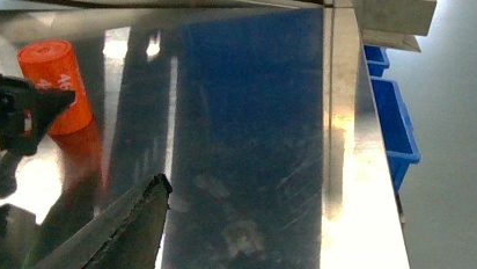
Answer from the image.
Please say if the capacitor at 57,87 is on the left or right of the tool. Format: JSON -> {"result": "left"}
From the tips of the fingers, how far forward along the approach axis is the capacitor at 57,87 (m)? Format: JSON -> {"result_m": 0.292}
